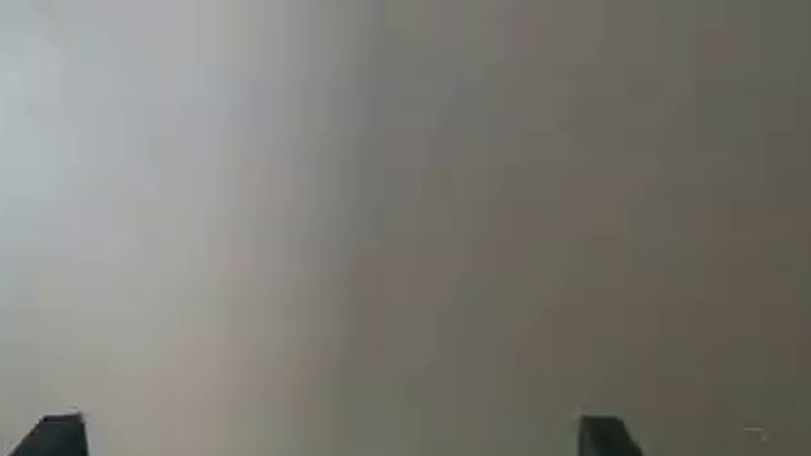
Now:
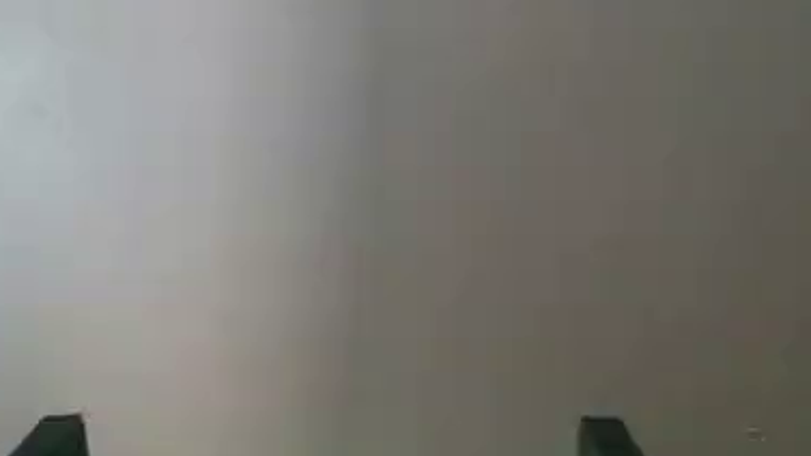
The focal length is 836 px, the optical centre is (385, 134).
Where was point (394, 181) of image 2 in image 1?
[393, 182]
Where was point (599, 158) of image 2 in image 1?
[597, 158]
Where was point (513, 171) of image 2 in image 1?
[511, 171]
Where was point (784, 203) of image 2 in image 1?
[782, 203]
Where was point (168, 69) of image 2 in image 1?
[167, 70]
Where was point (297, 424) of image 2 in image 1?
[296, 425]
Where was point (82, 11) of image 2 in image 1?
[81, 12]
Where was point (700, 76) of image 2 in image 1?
[698, 76]
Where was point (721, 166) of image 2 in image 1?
[720, 167]
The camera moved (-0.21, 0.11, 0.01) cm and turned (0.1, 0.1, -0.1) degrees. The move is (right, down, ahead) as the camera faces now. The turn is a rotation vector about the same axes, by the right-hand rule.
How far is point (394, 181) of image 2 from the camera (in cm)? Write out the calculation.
In image 1: (393, 182)
Lens distortion: small
With the camera's turn undone = (393, 182) rotated by (-0.1, -0.1, 0.1) degrees = (391, 183)
Shift in x = 391 - 394 = -3 px, too small to triangulate
Depth: about 61.4 cm
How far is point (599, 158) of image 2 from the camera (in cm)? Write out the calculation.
In image 1: (597, 158)
Lens distortion: small
With the camera's turn undone = (597, 158) rotated by (-0.1, -0.1, 0.1) degrees = (595, 160)
Shift in x = 595 - 599 = -4 px, too small to triangulate
Depth: about 60.4 cm
